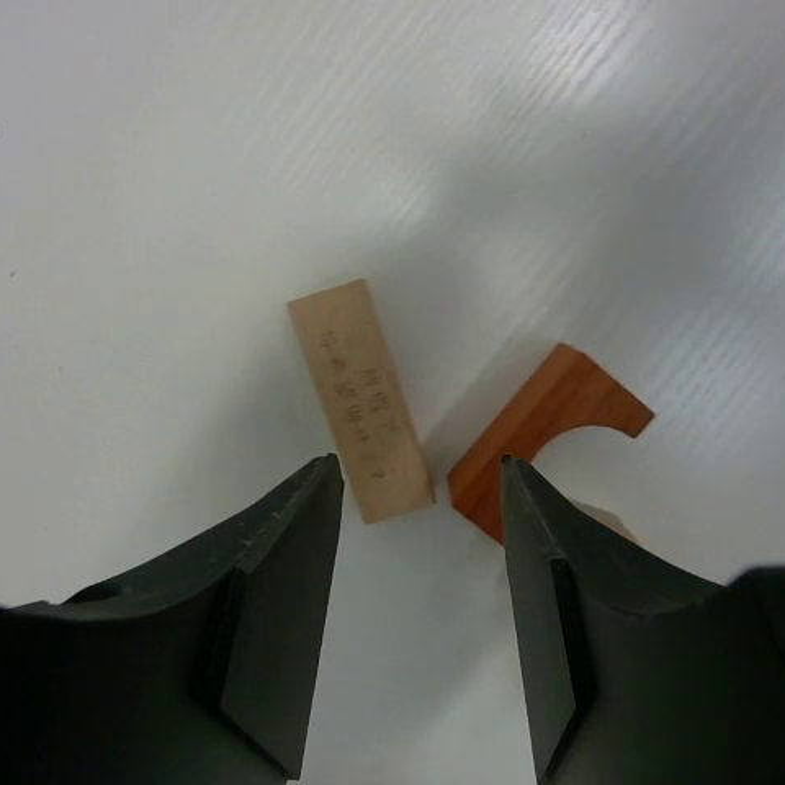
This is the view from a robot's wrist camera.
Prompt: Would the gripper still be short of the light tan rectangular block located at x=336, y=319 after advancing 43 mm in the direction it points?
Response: yes

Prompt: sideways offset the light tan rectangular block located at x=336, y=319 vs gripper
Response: 26 mm to the left

